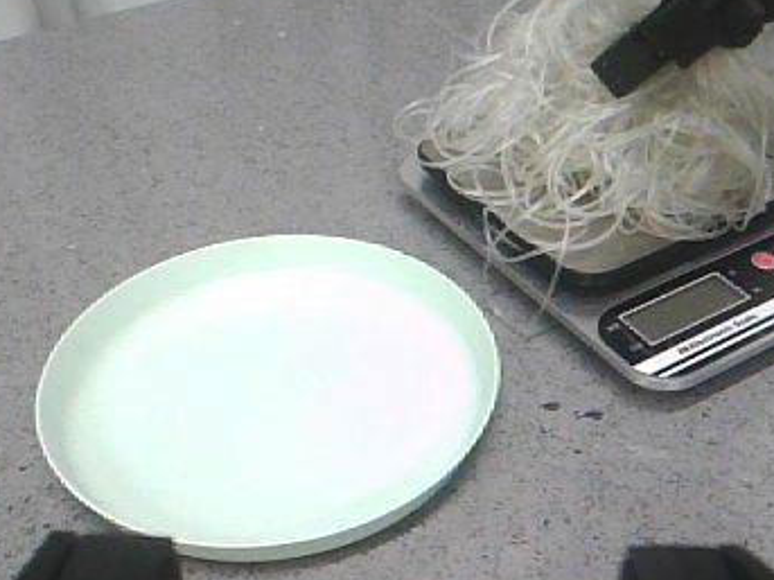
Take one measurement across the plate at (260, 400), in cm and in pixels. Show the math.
True span ≈ 17.8 cm
Edges: (37, 398), (495, 398)
Span in the image = 495 - 37 = 458 px
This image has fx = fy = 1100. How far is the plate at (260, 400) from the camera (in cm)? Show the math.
Depth = focal length * true span / span in the image = 1100 * 17.8 / 458 = 42.8 cm
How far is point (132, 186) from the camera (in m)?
0.591
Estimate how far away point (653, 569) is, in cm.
10.6
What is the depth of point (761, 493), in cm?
41.0
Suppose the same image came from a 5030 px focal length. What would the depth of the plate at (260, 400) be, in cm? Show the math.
Depth = focal length * true span / span in the image = 5030 * 17.8 / 458 = 195.5 cm
